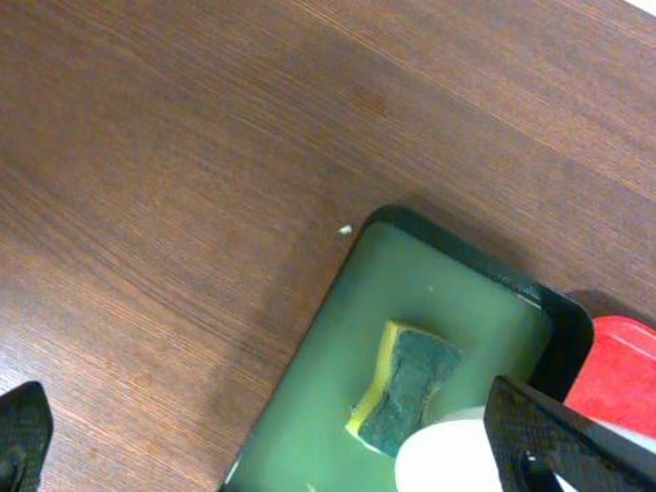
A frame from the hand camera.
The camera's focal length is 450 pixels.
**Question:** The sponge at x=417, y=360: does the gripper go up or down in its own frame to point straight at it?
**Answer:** It's down.

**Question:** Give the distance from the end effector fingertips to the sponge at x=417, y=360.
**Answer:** It measures 261 millimeters.

